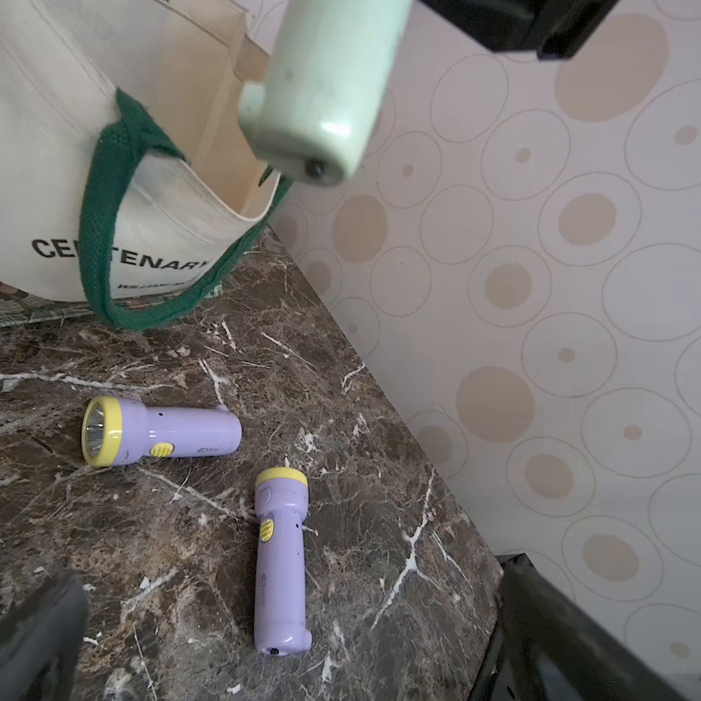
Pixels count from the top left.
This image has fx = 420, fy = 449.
[request] How much jaw opening does the lilac flashlight seen at <281, 485> require?
[reply] about 0.034 m
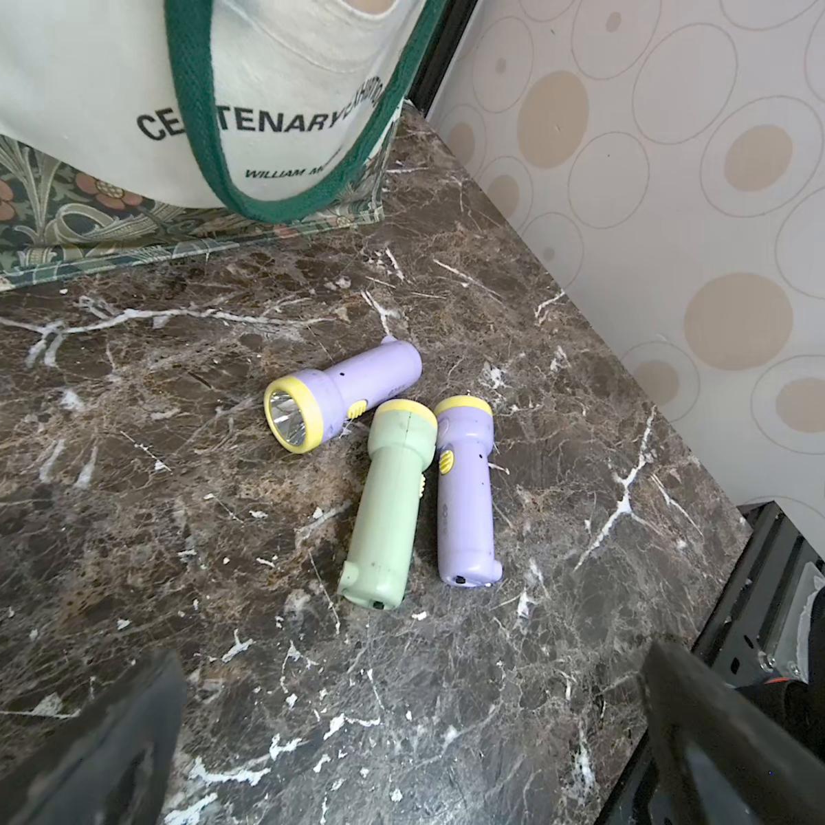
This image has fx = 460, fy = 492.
[request] How much jaw opening does the pale green flashlight seen at <401, 439> require?
[reply] about 0.034 m
